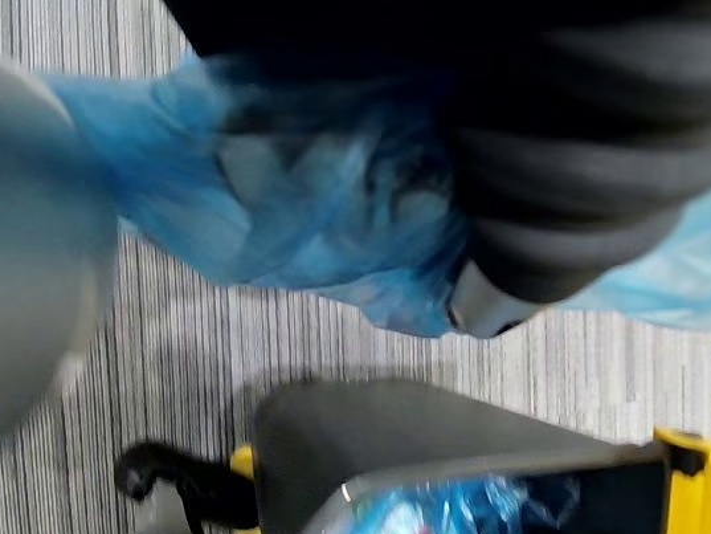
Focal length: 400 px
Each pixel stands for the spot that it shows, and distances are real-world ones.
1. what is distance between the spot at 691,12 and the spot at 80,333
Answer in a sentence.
The distance separating the spot at 691,12 and the spot at 80,333 is roughly 180 mm.
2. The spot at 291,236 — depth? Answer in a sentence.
From where the picture was taken, the spot at 291,236 is about 92 mm away.
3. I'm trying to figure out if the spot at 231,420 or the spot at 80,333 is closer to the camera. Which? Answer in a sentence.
Between the spot at 231,420 and the spot at 80,333, the one closer to the camera is the spot at 80,333.
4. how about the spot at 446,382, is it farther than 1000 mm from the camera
no
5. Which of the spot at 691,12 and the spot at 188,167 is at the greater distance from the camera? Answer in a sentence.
Of the spot at 691,12 and the spot at 188,167, the more distant from the viewpoint is the spot at 188,167.
